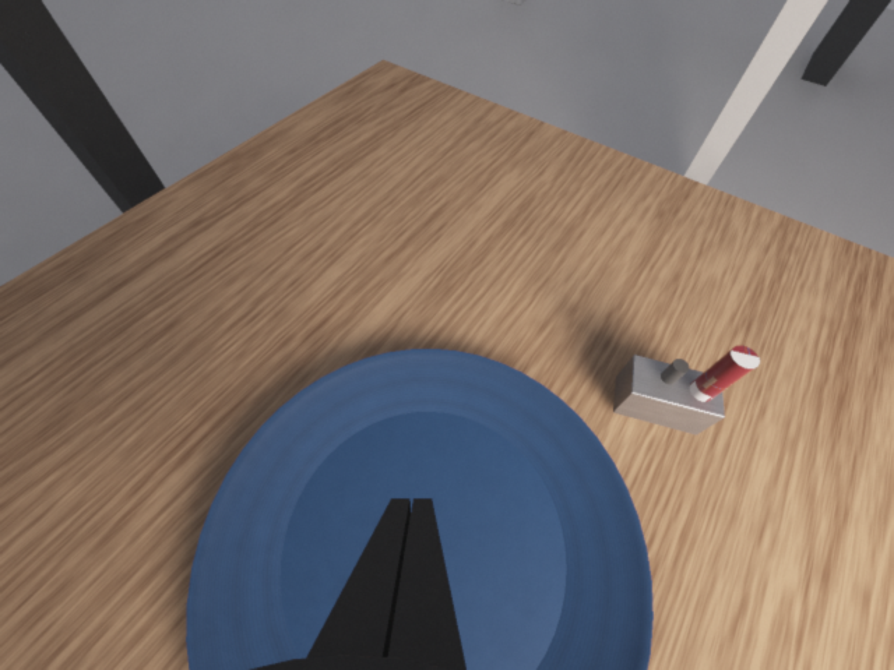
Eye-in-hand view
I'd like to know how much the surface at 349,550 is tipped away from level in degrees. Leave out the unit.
0
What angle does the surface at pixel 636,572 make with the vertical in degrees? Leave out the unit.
65
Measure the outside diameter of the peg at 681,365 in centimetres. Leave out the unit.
1.1
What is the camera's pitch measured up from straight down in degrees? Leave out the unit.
32
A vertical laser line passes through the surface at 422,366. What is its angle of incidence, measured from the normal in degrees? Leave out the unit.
22
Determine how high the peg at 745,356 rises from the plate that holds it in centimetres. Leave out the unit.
5.0
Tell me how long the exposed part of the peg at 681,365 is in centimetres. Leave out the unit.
1.9
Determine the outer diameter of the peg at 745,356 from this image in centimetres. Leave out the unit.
1.6
